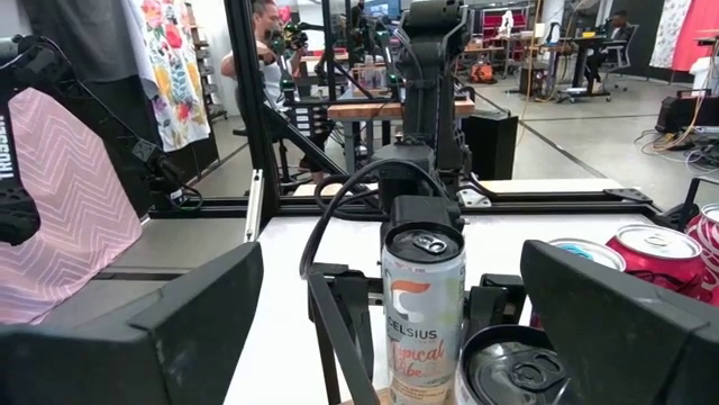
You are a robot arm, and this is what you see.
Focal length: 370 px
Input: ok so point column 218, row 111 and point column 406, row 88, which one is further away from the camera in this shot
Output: Point column 218, row 111
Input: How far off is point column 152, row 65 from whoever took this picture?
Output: 3.38 meters
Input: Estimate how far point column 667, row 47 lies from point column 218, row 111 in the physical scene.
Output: 5.99 meters
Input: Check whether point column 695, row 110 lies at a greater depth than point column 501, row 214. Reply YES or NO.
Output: YES
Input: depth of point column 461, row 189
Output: 0.77 meters
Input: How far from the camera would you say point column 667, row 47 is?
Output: 4.76 meters
